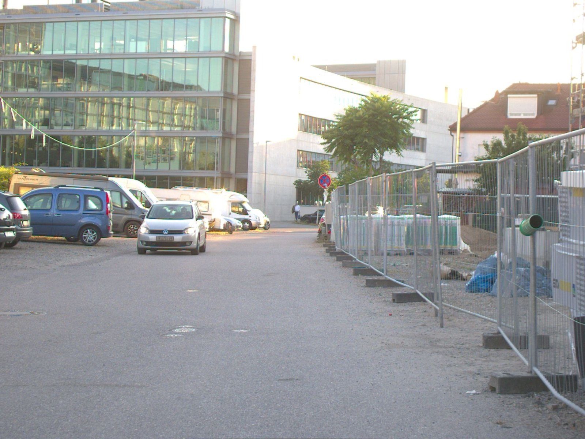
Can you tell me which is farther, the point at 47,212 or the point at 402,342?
the point at 47,212

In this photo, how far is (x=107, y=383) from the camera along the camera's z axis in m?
10.3

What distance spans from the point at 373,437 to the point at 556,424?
4.77 feet

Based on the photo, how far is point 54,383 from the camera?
10307 mm

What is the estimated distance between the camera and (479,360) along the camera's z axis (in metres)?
12.2

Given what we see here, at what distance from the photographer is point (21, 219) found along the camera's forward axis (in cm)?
3127

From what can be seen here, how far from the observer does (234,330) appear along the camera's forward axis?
47.9ft

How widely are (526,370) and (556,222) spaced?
263 cm

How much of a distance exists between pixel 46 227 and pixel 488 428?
32.1 meters

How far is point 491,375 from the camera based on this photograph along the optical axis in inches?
442

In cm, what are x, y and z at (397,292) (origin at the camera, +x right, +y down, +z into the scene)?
(175, 121, 2089)

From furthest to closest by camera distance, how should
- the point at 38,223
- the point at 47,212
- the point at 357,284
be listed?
the point at 47,212 → the point at 38,223 → the point at 357,284

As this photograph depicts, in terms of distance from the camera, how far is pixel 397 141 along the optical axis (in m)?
53.5

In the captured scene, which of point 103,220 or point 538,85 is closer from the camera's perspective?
point 103,220

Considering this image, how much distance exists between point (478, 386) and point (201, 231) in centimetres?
2603

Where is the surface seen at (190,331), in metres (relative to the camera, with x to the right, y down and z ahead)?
(-1.18, 1.29, 14.53)

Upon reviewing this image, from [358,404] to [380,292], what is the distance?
1146 cm

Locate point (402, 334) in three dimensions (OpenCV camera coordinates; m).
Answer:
(1.28, 1.32, 14.52)

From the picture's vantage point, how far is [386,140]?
53616 mm

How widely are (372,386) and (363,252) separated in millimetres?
20760

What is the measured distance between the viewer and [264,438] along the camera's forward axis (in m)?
8.10

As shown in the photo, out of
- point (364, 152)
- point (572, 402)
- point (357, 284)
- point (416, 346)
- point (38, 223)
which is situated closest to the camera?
point (572, 402)

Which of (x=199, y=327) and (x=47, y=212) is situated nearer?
(x=199, y=327)
